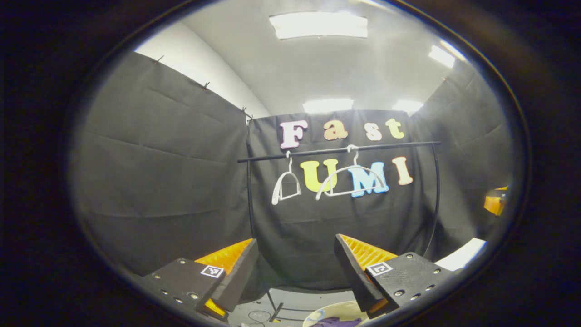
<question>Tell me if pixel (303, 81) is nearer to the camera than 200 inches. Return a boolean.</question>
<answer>True</answer>
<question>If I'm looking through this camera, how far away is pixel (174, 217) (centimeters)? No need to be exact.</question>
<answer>55 centimeters.</answer>
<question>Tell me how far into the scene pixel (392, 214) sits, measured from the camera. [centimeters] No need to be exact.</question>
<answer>89 centimeters.</answer>
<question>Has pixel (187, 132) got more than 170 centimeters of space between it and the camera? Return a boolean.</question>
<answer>False</answer>
